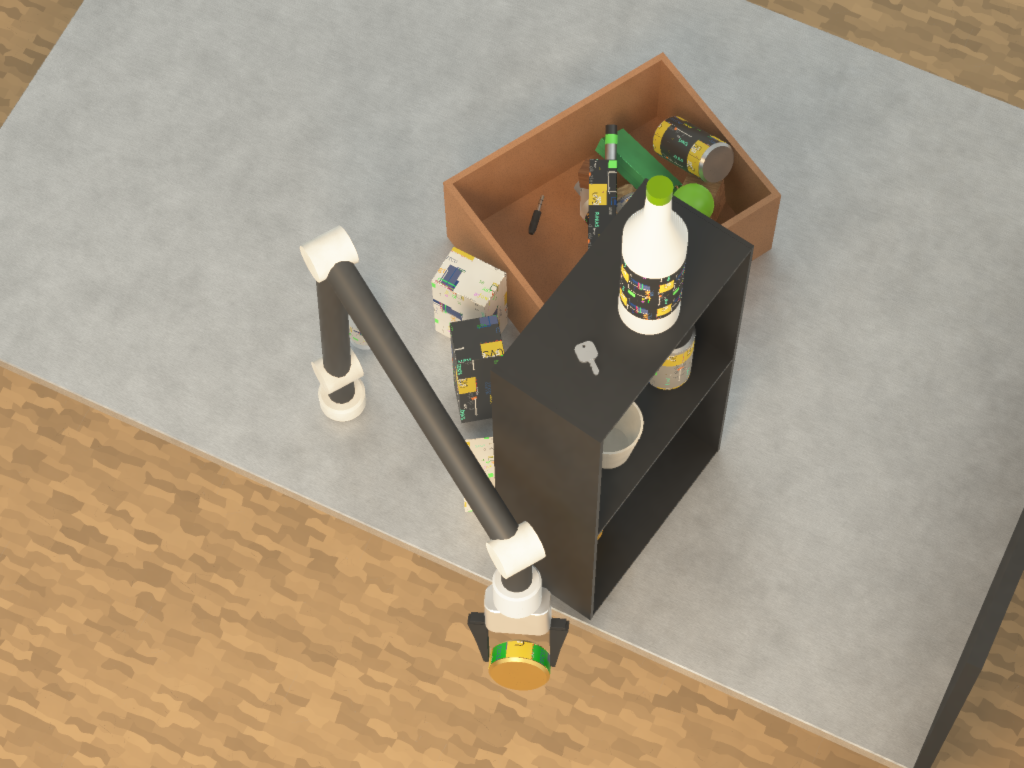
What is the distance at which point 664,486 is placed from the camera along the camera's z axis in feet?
11.910

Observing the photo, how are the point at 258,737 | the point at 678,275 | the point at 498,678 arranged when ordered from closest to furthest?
1. the point at 678,275
2. the point at 498,678
3. the point at 258,737

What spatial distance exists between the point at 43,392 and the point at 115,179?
0.658 m

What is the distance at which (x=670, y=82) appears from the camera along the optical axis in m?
3.763

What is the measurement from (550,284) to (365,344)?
299 mm

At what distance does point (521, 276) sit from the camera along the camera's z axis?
3.593 metres

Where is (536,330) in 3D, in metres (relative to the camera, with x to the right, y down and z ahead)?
(0.030, -0.066, 3.030)

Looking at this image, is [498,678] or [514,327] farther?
[514,327]

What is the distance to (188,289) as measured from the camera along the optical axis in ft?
12.403

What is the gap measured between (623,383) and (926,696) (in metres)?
0.807

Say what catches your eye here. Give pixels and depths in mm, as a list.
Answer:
- plug (535, 217): 3809 mm

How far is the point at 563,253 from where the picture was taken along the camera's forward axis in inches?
149.47

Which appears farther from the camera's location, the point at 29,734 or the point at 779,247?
the point at 29,734

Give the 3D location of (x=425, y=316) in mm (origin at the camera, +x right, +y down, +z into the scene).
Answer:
(-132, -103, 3757)

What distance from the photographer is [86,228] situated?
3.826 metres

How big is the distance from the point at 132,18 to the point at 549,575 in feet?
3.902

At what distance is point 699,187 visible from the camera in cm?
364.5

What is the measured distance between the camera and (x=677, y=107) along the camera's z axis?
3795 millimetres
